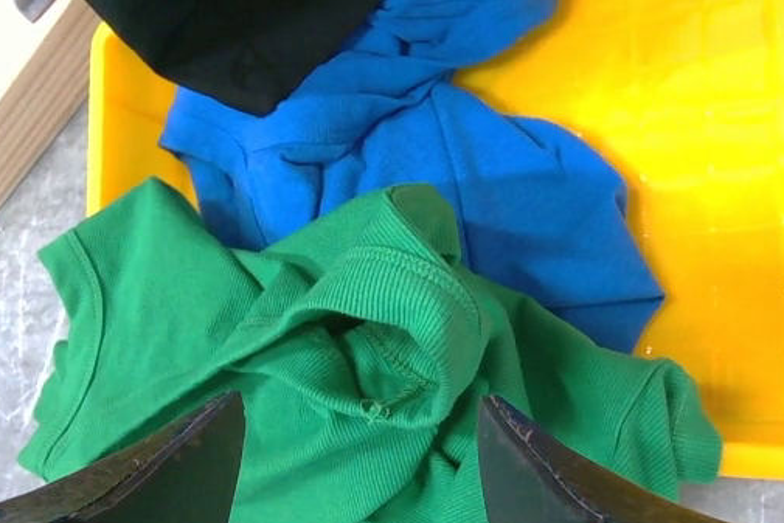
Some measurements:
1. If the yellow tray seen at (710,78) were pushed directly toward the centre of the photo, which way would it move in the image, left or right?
left
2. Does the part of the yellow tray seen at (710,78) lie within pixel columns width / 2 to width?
yes
